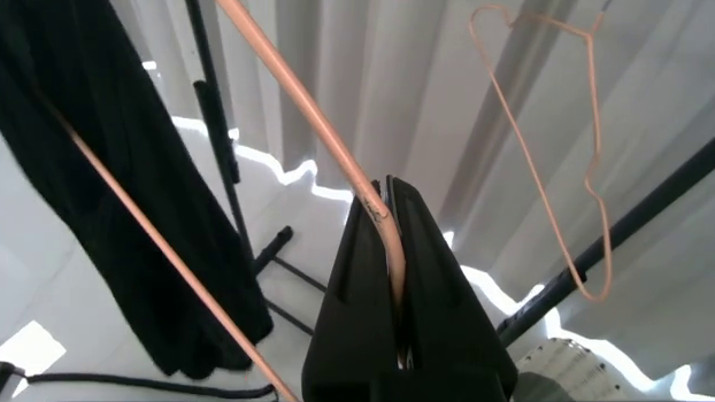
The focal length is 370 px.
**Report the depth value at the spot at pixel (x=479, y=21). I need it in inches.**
31.4 inches

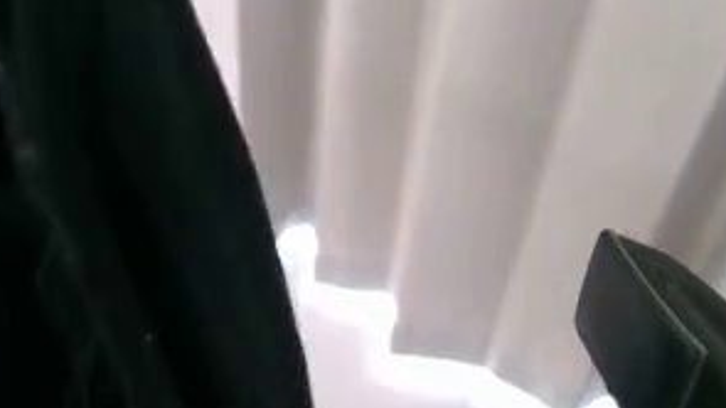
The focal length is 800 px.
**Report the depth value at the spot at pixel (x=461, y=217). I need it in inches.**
45.5 inches

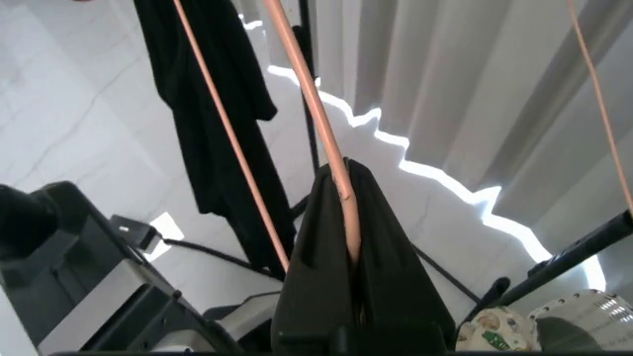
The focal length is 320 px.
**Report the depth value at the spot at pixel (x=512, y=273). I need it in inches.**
42.7 inches

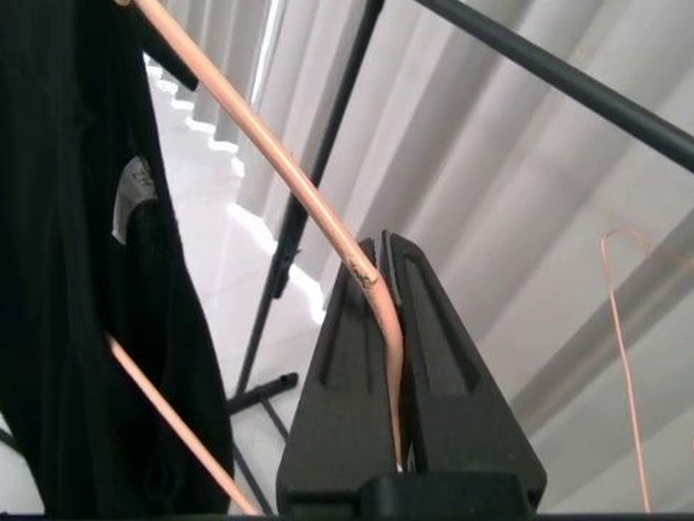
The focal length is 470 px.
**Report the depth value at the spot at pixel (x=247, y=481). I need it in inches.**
44.7 inches

